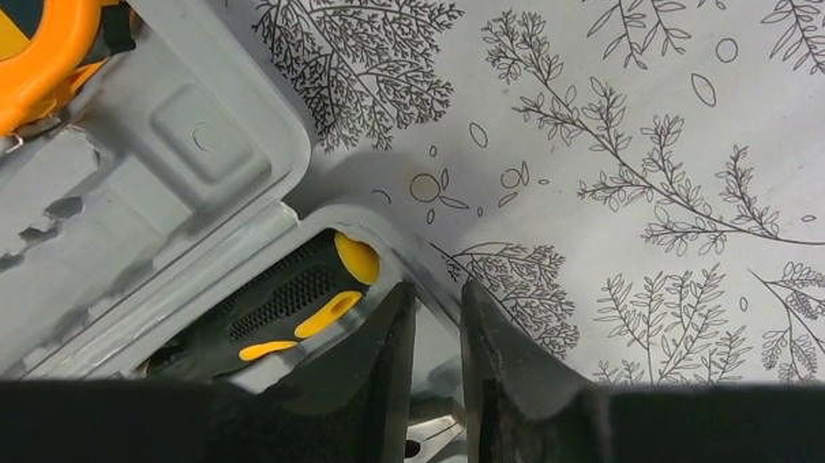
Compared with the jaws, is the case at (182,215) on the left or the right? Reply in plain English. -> Easy: left.
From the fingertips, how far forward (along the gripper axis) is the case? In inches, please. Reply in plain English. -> Estimated 0.8 in.
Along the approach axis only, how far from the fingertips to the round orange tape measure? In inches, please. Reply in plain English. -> Still 1.0 in.
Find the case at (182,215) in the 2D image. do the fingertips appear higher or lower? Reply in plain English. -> The fingertips are lower in the 2D image.
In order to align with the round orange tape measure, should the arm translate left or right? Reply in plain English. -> Left for the round orange tape measure.
